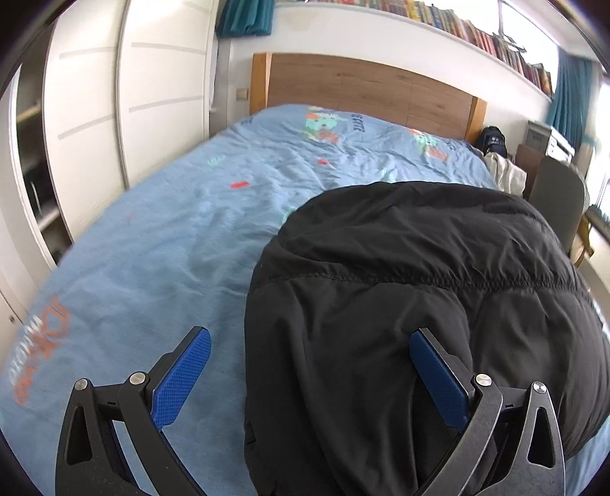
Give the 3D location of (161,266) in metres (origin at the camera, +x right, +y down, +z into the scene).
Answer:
(-0.204, 0.008, 0.277)

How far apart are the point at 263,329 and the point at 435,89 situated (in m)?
1.68

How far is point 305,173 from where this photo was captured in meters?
0.58

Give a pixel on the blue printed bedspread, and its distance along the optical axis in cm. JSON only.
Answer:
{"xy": [172, 237], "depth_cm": 32.9}

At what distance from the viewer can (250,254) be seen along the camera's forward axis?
1.011ft

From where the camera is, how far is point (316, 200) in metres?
0.28

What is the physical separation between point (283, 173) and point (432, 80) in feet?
4.37

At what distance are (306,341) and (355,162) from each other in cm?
70.5

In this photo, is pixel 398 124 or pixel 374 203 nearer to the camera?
pixel 374 203

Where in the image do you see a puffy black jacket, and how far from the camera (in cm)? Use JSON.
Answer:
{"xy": [419, 290], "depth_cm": 13.6}

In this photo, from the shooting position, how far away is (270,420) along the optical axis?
0.10 metres

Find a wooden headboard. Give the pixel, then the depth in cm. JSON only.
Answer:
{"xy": [362, 88], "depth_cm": 113.6}

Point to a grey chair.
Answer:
(557, 202)

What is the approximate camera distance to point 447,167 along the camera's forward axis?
33.85 inches

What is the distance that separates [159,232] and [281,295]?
30.9 centimetres

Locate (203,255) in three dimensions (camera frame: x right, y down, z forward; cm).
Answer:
(-14.6, -0.6, 30.0)

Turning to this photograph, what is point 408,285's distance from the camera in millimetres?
143

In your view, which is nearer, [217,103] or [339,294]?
[339,294]

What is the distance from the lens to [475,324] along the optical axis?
0.394 feet

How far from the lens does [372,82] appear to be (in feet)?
3.62

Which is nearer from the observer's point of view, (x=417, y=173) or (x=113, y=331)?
(x=113, y=331)
